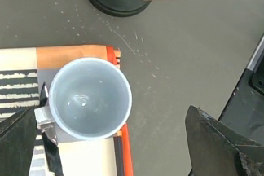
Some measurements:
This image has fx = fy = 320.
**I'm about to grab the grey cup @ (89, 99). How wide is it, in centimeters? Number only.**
8.6

